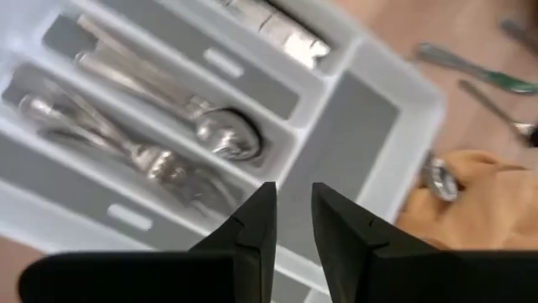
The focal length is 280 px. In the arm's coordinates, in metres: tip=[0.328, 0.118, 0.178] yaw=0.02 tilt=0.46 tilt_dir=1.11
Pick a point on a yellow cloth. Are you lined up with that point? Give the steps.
Yellow cloth: at (488, 221)
Going straight down, the gripper lands at: (243, 180)
Gap right in the image ≈ 0.276 m
Gap up in the image ≈ -0.051 m
Image right, in the arm's axes = (cos(yaw), sin(yaw)) = (cos(0.02), sin(0.02)) = (1.000, 0.020)
Image up, in the arm's axes = (-sin(yaw), cos(yaw)) = (-0.020, 1.000)
Move = gap right × image right + gap up × image up = 0.276 × (1.000, 0.020) + (-0.051) × (-0.020, 1.000) = (0.277, -0.045) m
Goal = tip + move = (0.328, 0.118) + (0.277, -0.045) = (0.605, 0.073) m
Length of the move = √(0.277² + (-0.045)²) = 0.281 m
Lined up (within 0.02 m)? 0.281 ≥ 0.02, so no
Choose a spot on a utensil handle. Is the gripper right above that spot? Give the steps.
Utensil handle: at (432, 54)
Going straight down, the gripper lands at: (243, 180)
Gap right in the image ≈ 0.246 m
Gap up in the image ≈ 0.153 m
Image right, in the arm's axes = (cos(yaw), sin(yaw)) = (cos(0.02), sin(0.02)) = (1.000, 0.020)
Image up, in the arm's axes = (-sin(yaw), cos(yaw)) = (-0.020, 1.000)
Move = gap right × image right + gap up × image up = 0.246 × (1.000, 0.020) + 0.153 × (-0.020, 1.000) = (0.243, 0.158) m
Goal = tip + move = (0.328, 0.118) + (0.243, 0.158) = (0.571, 0.276) m
Length of the move = √(0.243² + 0.158²) = 0.290 m
Lined up (within 0.02 m)? 0.290 ≥ 0.02, so no
